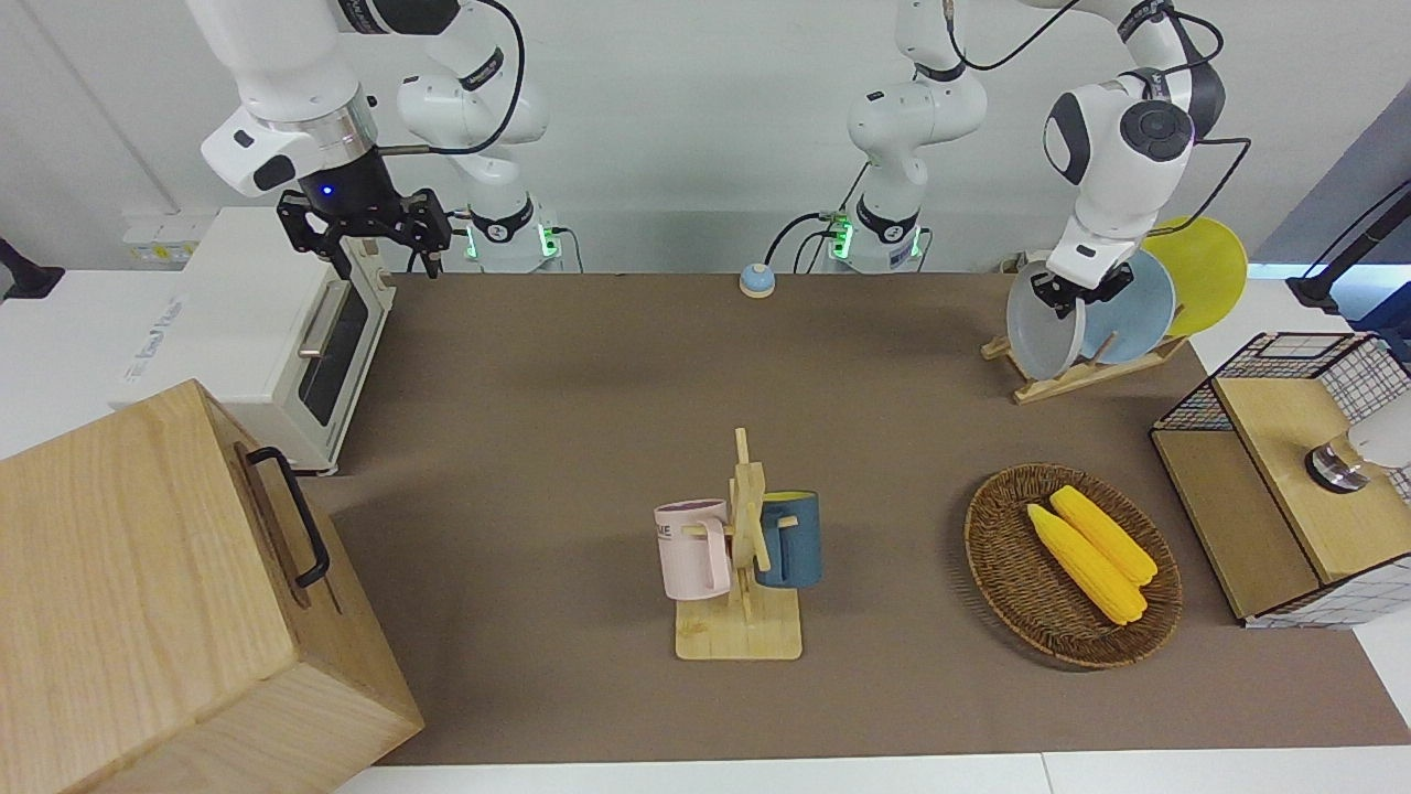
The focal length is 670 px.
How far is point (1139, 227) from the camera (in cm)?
78.2
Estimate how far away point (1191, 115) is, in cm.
75.7
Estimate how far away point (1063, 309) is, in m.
0.992
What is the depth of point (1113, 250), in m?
0.805
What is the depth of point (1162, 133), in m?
0.695
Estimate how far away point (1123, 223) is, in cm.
77.7
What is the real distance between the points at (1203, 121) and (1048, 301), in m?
0.276
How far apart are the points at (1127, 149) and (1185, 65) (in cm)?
16.5
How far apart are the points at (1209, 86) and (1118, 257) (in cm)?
19.8
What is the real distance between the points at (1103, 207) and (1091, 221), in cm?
3.1
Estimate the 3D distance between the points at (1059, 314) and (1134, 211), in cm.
27.3
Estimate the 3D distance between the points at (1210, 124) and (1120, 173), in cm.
15.2
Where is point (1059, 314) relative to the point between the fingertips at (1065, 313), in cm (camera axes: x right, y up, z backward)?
-1.3, -0.3, 1.0
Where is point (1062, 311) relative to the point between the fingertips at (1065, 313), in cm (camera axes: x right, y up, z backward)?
-1.4, 0.1, 1.7
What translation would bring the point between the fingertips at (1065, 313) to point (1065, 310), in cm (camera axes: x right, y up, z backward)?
-1.5, 0.1, 2.9
